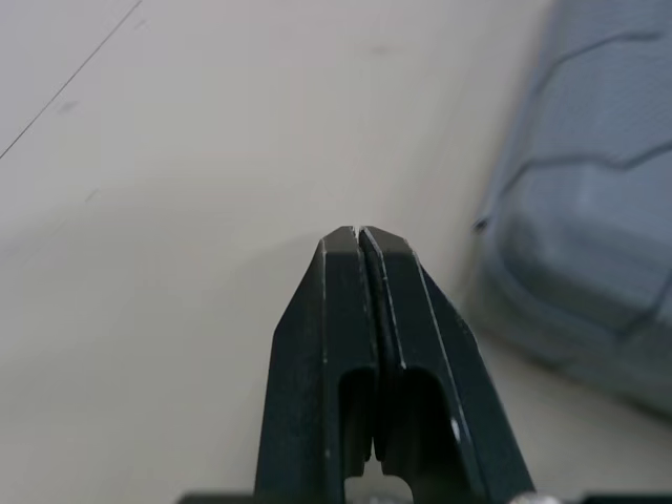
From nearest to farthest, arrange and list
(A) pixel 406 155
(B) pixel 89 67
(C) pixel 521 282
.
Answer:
(C) pixel 521 282, (A) pixel 406 155, (B) pixel 89 67

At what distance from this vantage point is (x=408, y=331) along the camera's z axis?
0.061 metres

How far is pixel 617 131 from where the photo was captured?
0.248ft

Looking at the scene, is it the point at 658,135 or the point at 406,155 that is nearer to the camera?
the point at 658,135

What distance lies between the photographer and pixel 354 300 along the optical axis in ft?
0.210

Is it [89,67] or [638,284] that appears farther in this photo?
[89,67]

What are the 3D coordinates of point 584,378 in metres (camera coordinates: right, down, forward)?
(0.055, 0.029, 0.090)

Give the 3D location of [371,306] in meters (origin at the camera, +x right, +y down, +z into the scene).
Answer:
(0.005, 0.009, 0.065)

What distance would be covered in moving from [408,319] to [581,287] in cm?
3.7

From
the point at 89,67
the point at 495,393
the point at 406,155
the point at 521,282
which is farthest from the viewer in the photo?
the point at 89,67

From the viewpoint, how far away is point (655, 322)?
7.1 cm

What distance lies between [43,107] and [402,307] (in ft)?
0.638

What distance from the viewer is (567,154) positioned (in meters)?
0.078

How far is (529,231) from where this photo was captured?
0.073m

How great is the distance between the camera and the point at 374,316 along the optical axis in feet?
0.211

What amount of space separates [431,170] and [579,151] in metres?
0.061

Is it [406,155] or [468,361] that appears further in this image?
[406,155]

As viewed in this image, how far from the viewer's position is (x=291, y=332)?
0.062 m

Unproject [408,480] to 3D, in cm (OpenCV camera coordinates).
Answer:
(1.1, 3.6, 6.3)

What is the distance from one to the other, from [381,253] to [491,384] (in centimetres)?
2.8

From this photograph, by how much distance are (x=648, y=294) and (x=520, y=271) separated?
21mm

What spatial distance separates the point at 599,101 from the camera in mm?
84
